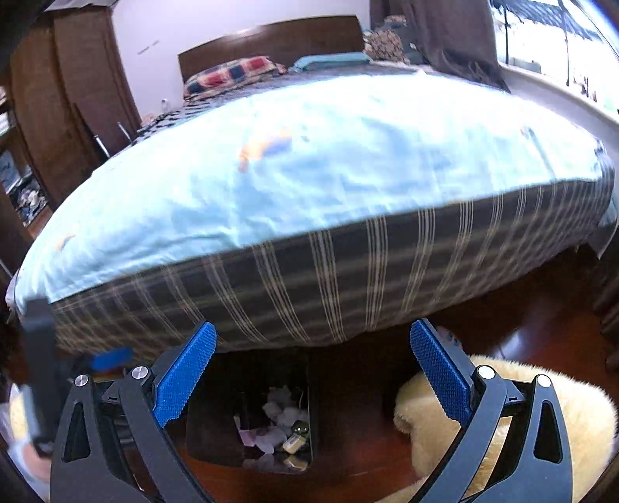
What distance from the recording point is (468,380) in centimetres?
5.9

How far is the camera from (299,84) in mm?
526

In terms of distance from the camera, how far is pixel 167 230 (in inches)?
6.38

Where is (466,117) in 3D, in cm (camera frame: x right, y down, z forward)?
(15.3, -13.3, 17.2)

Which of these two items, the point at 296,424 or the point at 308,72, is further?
the point at 308,72

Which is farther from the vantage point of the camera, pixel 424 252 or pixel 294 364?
pixel 294 364

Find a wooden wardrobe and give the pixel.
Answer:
(72, 92)

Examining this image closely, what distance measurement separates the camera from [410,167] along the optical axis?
15.7 cm

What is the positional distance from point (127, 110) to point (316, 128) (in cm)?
229.3

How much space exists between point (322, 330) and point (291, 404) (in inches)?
11.78

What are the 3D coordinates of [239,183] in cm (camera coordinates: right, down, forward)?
(-5.0, -4.9, 16.3)

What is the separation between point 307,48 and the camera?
1.39 metres

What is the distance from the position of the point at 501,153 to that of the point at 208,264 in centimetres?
27.0

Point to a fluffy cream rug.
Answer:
(587, 422)

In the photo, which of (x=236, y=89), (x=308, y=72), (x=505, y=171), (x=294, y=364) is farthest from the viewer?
(x=236, y=89)

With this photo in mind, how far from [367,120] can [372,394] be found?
449 millimetres

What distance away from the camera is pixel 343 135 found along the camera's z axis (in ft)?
0.55

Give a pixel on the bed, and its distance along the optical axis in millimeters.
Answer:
[311,174], 160 millimeters

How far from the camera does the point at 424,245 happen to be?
174mm

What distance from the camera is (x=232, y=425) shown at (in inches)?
15.89
